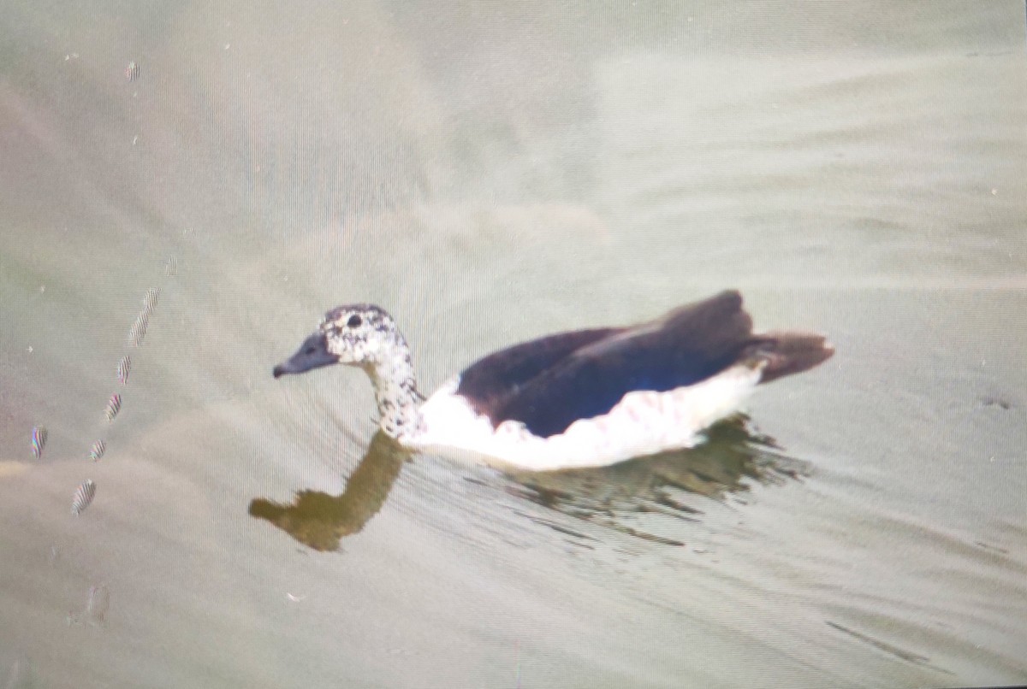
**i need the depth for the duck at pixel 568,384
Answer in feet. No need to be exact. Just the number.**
4

